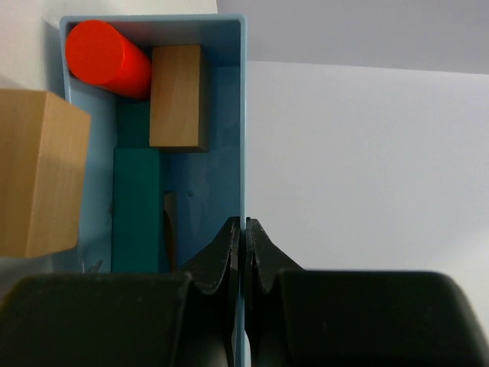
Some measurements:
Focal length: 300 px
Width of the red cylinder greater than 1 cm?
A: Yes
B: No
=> A: Yes
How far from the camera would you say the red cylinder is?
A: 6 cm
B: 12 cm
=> B: 12 cm
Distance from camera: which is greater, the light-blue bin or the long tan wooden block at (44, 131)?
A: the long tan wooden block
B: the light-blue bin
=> B: the light-blue bin
